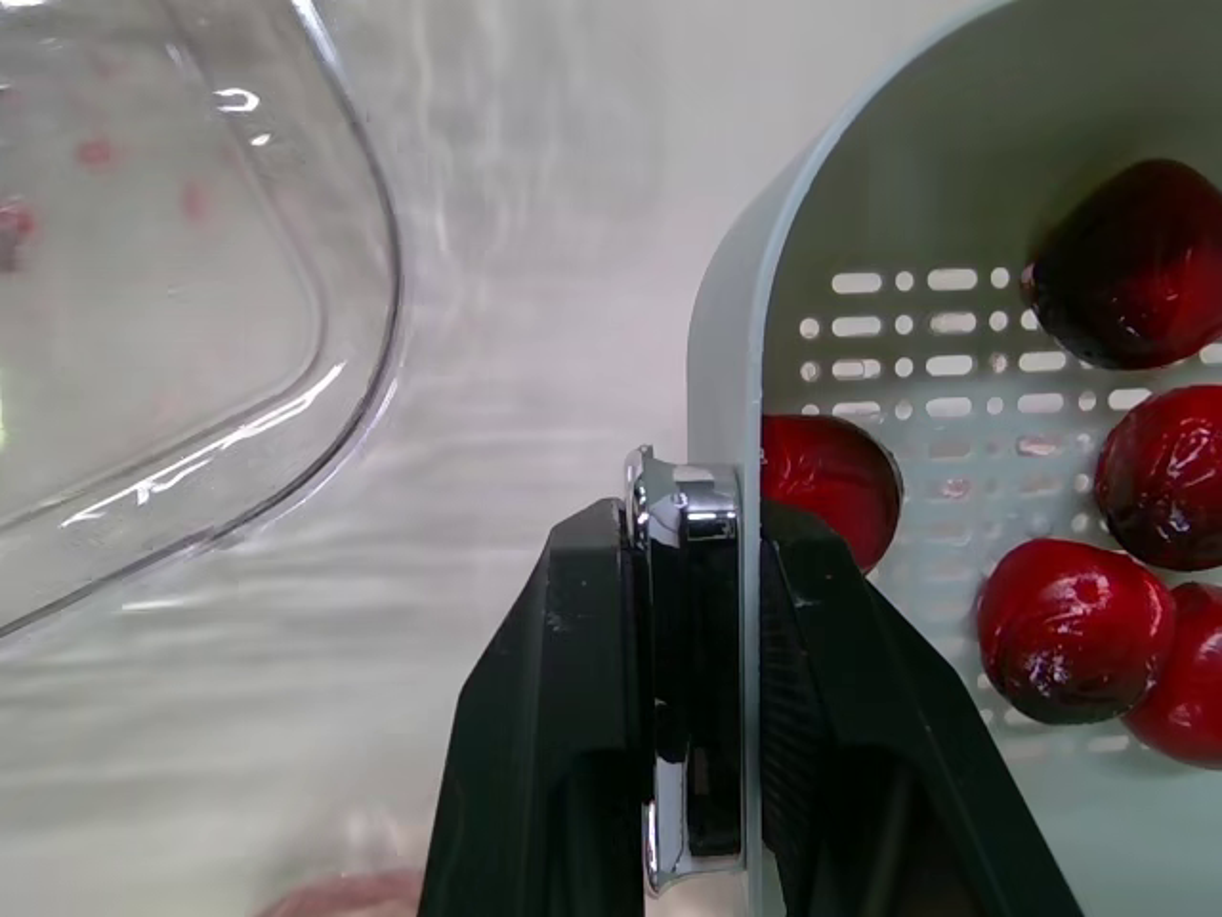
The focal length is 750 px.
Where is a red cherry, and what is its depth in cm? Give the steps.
Pixel: (1075, 619)
Endpoints: (1075, 543), (1075, 723)
Size in pixels = 723 - 543 = 180 px
True size ~ 3.2 cm
Distance from the camera = focal length * true size / size in pixels = 750 * 3.2 / 180 = 13.3 cm
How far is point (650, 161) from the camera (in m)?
0.180
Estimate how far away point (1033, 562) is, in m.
0.132
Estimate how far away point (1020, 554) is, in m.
0.136
